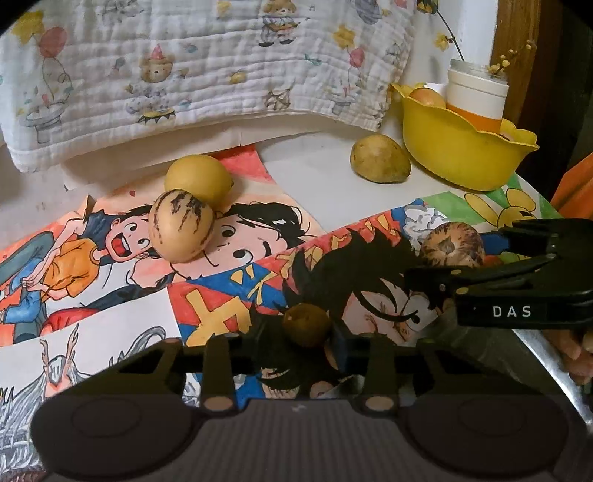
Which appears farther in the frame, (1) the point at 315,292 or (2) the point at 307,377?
(1) the point at 315,292

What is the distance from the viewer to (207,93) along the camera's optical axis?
0.211 m

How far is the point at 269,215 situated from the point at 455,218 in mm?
199

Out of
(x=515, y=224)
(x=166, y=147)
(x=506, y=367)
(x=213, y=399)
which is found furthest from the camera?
(x=166, y=147)

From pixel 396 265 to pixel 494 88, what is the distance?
250 mm

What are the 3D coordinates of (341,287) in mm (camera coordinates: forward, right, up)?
(194, 30, -22)

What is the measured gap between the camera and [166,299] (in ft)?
0.564

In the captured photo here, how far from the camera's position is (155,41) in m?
0.151

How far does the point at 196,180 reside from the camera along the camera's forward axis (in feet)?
0.707

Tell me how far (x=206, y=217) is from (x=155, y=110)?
4.52 inches

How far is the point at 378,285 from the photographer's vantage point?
19.6 centimetres

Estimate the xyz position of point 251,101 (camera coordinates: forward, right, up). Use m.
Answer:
(0.237, -0.047, 0.154)

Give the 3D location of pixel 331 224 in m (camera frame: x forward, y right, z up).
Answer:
(0.246, 0.029, 0.029)

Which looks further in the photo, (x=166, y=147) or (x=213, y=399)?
(x=166, y=147)

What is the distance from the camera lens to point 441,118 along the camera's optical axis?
0.796 feet

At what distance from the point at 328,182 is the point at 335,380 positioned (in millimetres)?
214

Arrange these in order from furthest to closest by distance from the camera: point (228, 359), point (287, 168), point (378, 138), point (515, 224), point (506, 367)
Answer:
point (287, 168), point (378, 138), point (515, 224), point (506, 367), point (228, 359)

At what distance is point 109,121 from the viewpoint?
0.163 m

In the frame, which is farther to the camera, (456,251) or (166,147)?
(166,147)

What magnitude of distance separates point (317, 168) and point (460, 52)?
0.268 m

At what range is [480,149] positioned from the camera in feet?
0.785

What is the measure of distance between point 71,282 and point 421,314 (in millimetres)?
288

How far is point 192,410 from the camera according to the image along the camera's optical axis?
54mm
